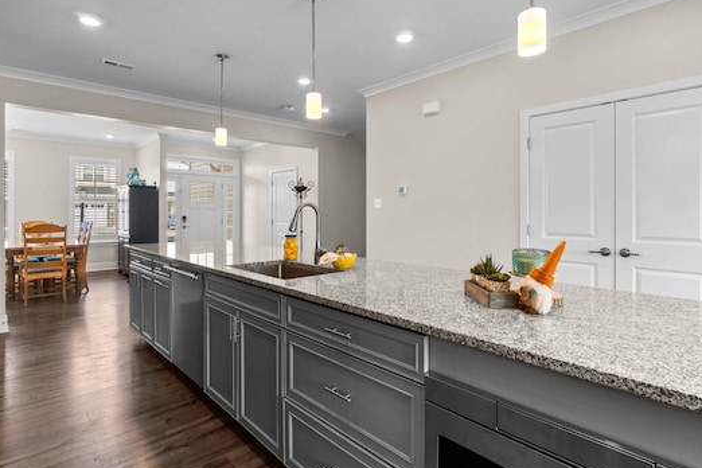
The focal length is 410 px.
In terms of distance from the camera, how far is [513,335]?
1.06 meters

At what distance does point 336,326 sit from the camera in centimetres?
148

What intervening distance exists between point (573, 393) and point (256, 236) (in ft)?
27.0

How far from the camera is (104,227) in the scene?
8.06 meters

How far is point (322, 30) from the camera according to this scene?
10.6 ft

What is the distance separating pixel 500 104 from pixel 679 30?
4.09 ft

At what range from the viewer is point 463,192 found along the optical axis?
3.91m

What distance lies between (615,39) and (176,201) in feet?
25.1

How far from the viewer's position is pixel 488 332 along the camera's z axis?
1.08 meters

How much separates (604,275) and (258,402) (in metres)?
2.63

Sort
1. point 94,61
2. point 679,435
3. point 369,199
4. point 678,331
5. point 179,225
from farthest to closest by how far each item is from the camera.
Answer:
point 179,225, point 369,199, point 94,61, point 678,331, point 679,435

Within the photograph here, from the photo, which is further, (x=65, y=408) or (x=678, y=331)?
(x=65, y=408)

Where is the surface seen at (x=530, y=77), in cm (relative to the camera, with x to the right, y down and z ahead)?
(150, -131, 340)

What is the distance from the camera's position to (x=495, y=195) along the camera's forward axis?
12.0 ft

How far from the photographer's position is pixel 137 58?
3739 millimetres

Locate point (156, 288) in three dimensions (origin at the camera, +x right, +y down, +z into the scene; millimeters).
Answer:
(-1452, 405, 3002)

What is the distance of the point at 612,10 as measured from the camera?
115 inches

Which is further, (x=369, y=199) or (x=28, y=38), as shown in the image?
(x=369, y=199)

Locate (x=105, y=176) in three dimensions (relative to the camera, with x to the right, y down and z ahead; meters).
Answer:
(-4.94, -1.15, 8.01)

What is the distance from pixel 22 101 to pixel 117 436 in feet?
12.3

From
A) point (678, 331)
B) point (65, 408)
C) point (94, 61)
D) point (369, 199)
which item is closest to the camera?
point (678, 331)

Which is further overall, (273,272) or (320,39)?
(320,39)

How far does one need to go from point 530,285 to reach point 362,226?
6323 millimetres
